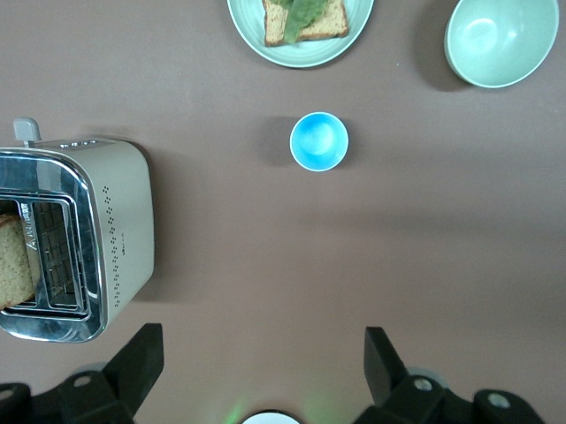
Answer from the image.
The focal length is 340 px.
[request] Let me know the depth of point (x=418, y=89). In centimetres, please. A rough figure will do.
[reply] Approximately 50 centimetres.
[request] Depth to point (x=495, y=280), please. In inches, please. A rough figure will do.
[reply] About 23 inches.
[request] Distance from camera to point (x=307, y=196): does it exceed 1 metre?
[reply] no
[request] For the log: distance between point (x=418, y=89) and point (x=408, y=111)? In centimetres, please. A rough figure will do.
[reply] Approximately 3 centimetres.
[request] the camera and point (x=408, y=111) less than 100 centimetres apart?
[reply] yes
